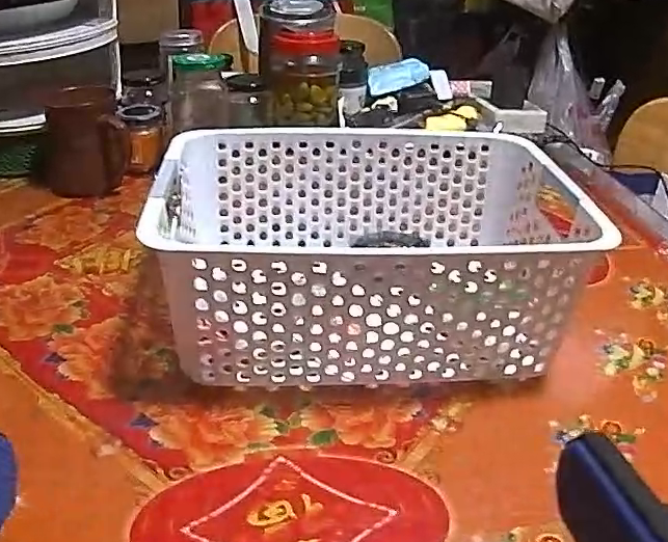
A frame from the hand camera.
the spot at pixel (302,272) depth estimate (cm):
36.8
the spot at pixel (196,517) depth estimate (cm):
34.5
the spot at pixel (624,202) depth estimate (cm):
75.6
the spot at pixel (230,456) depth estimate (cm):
38.9
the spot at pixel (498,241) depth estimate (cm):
58.0
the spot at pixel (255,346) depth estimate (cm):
40.1
